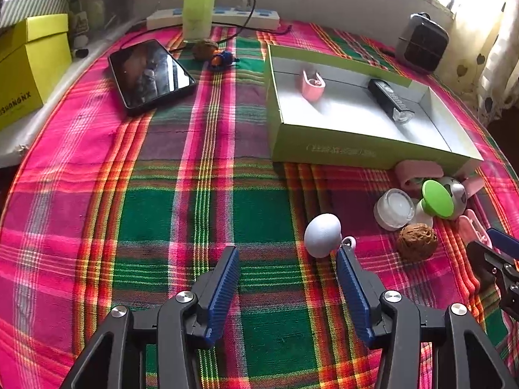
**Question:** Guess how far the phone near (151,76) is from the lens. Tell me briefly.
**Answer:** The depth at the phone near (151,76) is 190 millimetres.

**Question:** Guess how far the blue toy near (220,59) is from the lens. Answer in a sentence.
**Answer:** The depth at the blue toy near (220,59) is 225 millimetres.

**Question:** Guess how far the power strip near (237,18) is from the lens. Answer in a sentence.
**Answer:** The depth at the power strip near (237,18) is 325 millimetres.

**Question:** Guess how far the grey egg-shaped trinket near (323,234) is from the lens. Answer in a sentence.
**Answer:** The depth at the grey egg-shaped trinket near (323,234) is 121 millimetres.

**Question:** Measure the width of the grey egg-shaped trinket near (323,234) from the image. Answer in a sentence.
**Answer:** From the image, the width of the grey egg-shaped trinket near (323,234) is estimated at 21 millimetres.

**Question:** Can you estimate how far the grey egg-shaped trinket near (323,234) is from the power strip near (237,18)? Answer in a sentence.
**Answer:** The estimated distance from the grey egg-shaped trinket near (323,234) to the power strip near (237,18) is 406 millimetres.

